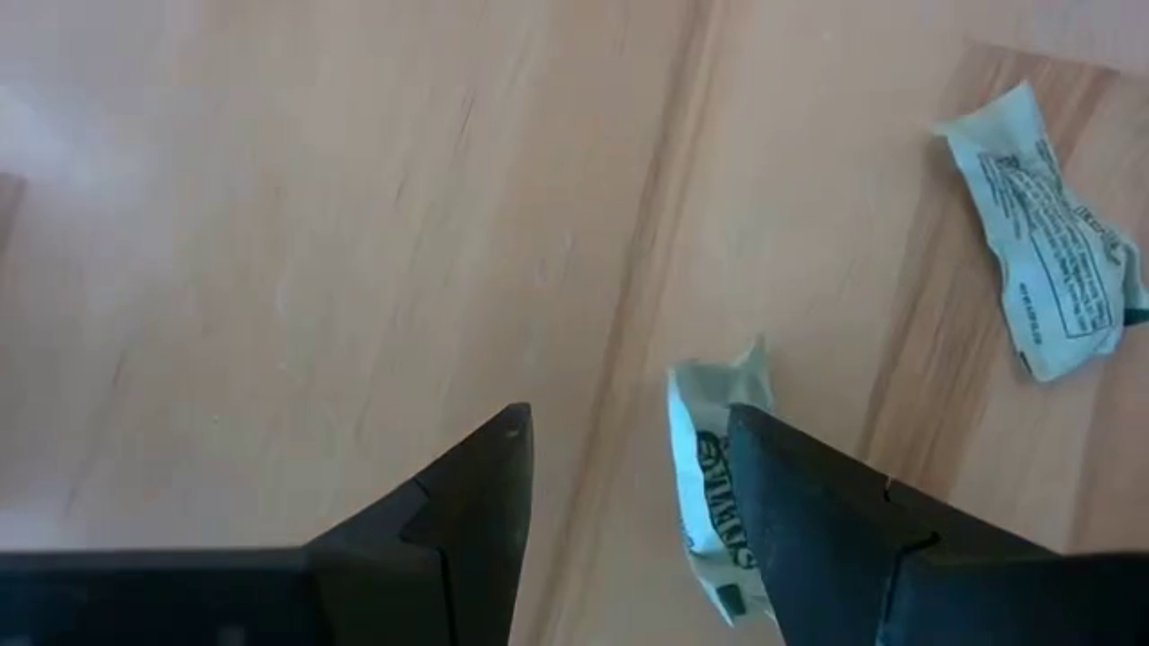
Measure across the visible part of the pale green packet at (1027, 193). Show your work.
True size ~ 5.4 cm
Opposite edges: (987, 106), (1101, 352)
Size in the image = sqrt((1101 - 987)**2 + (352 - 106)**2) = 271 px
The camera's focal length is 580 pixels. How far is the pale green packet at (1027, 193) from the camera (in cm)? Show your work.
Distance = focal length * true size / size in the image = 580 * 5.4 / 271 = 11.6 cm
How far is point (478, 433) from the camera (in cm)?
9.1
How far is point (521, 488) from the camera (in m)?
0.091
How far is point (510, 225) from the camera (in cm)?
12.5
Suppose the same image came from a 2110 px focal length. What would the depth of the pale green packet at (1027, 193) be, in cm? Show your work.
Distance = focal length * true size / size in the image = 2110 * 5.4 / 271 = 42.0 cm
